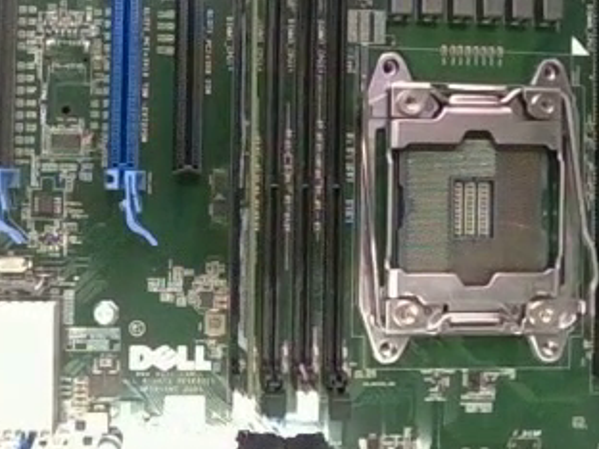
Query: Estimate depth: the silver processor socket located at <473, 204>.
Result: I'd estimate 260 mm.
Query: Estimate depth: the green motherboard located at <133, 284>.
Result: I'd estimate 247 mm.
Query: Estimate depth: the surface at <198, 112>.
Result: I'd estimate 247 mm.
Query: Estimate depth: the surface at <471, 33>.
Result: I'd estimate 260 mm.
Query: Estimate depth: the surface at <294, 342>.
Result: I'd estimate 253 mm.
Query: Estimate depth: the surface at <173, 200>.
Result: I'd estimate 248 mm.
